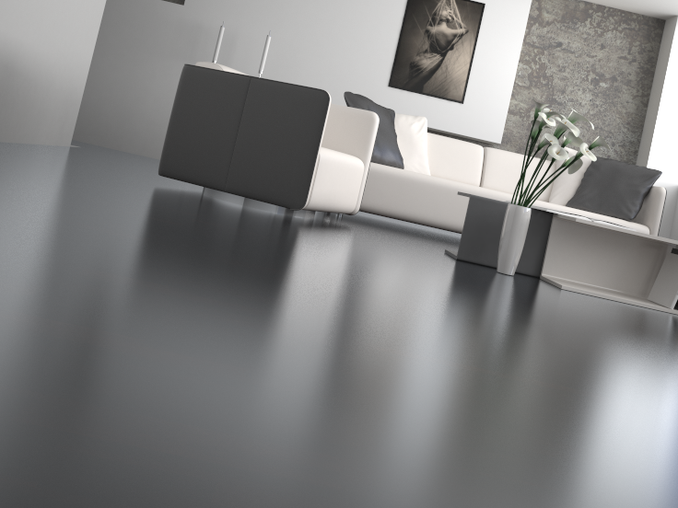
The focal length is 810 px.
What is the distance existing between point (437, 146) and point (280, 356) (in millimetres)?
4799

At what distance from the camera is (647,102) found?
8.00 meters

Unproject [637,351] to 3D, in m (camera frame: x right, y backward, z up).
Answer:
(0.79, -2.20, -0.25)

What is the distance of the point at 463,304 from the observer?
2.34 meters

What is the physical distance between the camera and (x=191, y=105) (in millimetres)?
4221

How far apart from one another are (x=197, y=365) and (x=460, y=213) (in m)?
4.35

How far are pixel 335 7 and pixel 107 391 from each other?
23.2 ft

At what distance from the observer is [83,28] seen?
576 cm

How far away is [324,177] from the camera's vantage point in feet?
13.5

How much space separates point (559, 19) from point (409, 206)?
147 inches

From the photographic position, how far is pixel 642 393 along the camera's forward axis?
1630 millimetres

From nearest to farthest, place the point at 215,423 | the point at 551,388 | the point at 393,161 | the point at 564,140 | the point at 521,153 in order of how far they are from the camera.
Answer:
the point at 215,423 → the point at 551,388 → the point at 564,140 → the point at 393,161 → the point at 521,153

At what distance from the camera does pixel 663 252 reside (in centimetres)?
386

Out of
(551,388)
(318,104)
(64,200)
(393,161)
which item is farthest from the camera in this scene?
(393,161)

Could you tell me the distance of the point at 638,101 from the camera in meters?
8.00

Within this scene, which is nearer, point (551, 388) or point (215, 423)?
point (215, 423)

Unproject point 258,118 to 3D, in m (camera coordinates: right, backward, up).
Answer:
(-0.41, -4.07, 0.69)

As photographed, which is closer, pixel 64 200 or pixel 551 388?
pixel 551 388

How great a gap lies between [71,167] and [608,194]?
3.59m

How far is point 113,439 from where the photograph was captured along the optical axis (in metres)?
0.81

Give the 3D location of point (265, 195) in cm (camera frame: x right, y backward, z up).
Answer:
(-37, -406, 29)

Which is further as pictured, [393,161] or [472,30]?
[472,30]

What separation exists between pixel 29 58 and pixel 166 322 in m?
4.19
